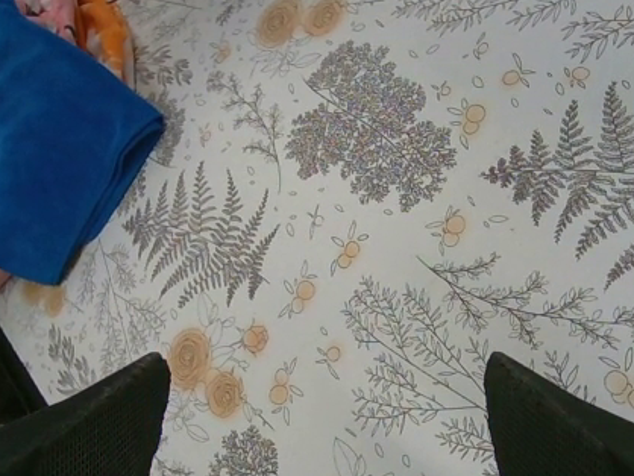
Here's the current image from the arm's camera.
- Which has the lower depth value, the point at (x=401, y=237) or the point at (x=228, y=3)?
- the point at (x=401, y=237)
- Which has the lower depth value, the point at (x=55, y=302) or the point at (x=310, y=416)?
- the point at (x=310, y=416)
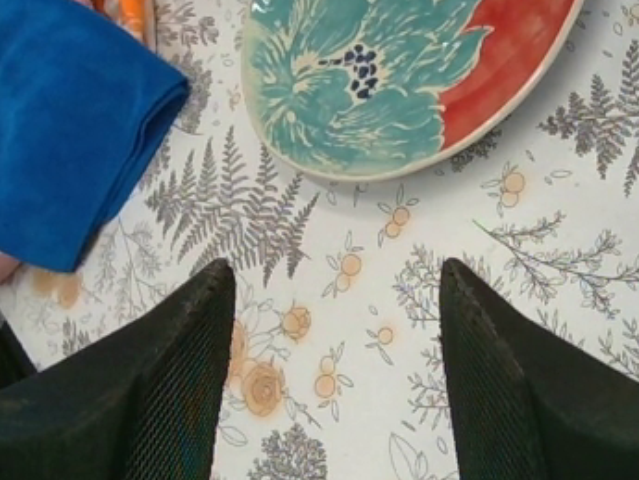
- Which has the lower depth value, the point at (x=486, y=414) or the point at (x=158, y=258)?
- the point at (x=486, y=414)
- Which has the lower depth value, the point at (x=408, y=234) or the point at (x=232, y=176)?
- the point at (x=408, y=234)
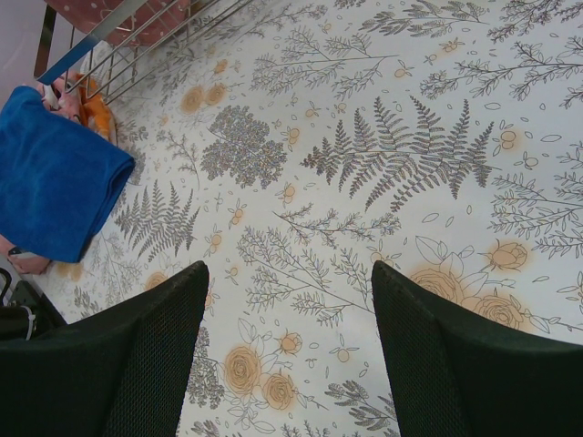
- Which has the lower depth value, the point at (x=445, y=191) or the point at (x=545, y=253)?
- the point at (x=545, y=253)
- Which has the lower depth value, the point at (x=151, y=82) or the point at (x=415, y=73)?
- the point at (x=415, y=73)
